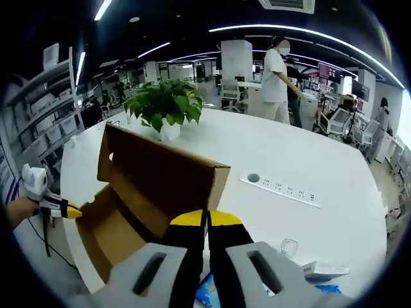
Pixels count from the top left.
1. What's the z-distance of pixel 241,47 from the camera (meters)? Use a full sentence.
From where the picture was taken, pixel 241,47 is about 3.929 meters away.
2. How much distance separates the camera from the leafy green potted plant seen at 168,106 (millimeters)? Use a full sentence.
The distance between the lens and the leafy green potted plant seen at 168,106 is 526 millimeters.
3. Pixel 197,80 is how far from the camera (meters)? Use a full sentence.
Pixel 197,80 sits 5.549 meters from the camera.
